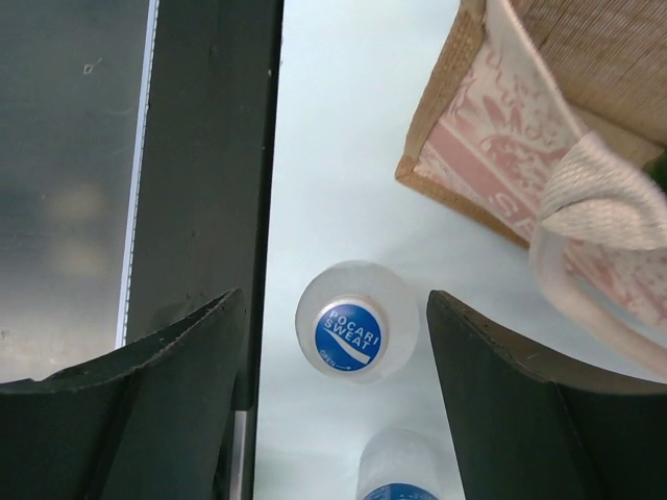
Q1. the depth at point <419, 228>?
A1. 13.9 in

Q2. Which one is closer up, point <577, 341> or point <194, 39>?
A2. Point <577, 341>

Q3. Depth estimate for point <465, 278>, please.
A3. 13.6 in

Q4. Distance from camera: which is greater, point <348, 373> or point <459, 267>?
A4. Point <459, 267>

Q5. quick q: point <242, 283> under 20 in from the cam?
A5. Yes

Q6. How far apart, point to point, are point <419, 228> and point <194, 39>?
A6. 11.1 in

